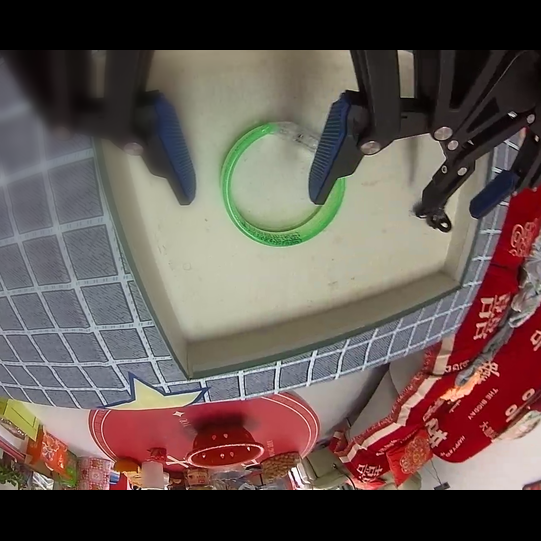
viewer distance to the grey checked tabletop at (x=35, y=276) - 13.2 cm
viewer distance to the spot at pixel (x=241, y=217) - 15.1 cm
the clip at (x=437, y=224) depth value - 18.7 cm
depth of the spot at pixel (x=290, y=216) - 16.4 cm
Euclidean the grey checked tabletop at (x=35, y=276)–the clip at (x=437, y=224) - 32.3 cm
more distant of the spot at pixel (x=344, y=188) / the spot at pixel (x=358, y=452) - the spot at pixel (x=358, y=452)
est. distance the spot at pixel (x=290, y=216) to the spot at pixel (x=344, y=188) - 3.9 cm
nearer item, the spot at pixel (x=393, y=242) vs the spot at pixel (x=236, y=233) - the spot at pixel (x=236, y=233)
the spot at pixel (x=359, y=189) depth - 17.0 cm
